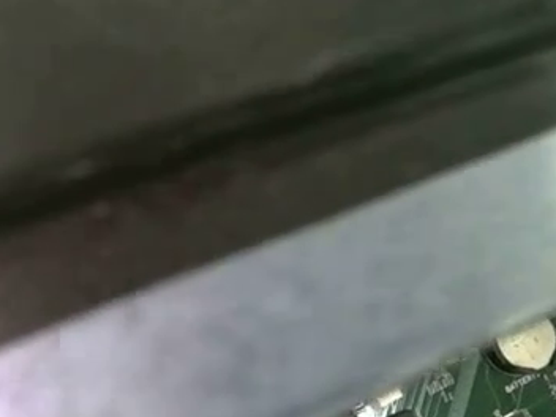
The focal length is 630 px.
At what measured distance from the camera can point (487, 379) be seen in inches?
7.46

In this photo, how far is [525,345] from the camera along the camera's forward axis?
0.19 m

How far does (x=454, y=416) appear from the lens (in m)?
0.18

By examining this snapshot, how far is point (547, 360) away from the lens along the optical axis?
7.48 inches

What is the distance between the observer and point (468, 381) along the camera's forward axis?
18.7 cm
